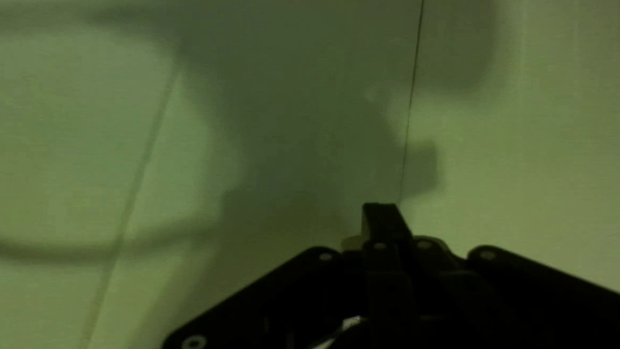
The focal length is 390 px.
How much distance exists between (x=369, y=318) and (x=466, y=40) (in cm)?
23.6

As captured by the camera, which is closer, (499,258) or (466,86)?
(499,258)

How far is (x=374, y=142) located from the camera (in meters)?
0.215

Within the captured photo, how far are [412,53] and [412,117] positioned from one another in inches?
1.65

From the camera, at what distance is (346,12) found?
22.3 centimetres

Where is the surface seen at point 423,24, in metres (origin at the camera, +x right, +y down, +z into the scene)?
(0.073, -0.096, 0.250)

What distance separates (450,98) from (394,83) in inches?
1.74

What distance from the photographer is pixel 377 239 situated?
131mm

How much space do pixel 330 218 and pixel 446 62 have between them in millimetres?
134

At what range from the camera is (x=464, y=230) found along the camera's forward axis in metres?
0.232

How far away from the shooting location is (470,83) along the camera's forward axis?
259 mm

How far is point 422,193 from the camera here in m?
0.223

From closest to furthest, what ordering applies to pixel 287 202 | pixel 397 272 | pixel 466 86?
pixel 397 272, pixel 287 202, pixel 466 86

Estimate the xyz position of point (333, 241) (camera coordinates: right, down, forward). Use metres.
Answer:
(0.012, 0.034, 0.197)

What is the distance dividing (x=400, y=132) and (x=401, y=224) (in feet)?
0.302

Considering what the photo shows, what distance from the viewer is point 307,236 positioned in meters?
0.193

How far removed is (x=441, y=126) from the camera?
0.787ft

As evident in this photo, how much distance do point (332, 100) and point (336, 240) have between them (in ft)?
0.243

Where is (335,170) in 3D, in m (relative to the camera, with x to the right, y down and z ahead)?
(0.013, -0.002, 0.202)

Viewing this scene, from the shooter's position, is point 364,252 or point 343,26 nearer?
point 364,252

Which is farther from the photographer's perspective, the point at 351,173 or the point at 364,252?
the point at 351,173

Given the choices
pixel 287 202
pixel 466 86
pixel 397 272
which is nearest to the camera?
pixel 397 272

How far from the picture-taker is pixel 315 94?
0.677ft
